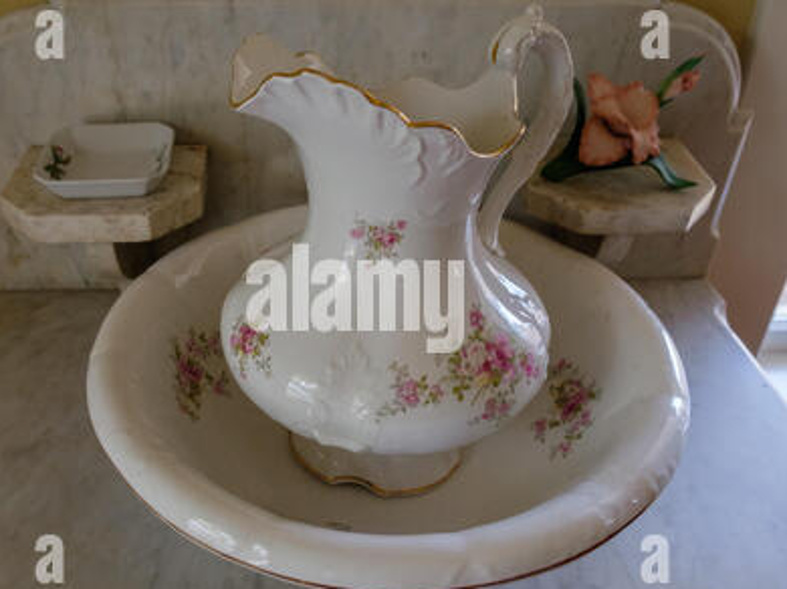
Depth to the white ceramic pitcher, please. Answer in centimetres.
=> 68.8 cm.
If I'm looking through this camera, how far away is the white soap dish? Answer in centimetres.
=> 89.8 cm.
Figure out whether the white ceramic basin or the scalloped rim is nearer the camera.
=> The scalloped rim.
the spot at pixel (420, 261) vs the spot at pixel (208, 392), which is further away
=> The spot at pixel (208, 392).
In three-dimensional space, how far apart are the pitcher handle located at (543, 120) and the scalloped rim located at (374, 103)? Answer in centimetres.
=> 14.8 cm.
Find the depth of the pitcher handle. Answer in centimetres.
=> 71.2 cm.
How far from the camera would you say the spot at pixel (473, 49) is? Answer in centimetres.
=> 88.4 cm.
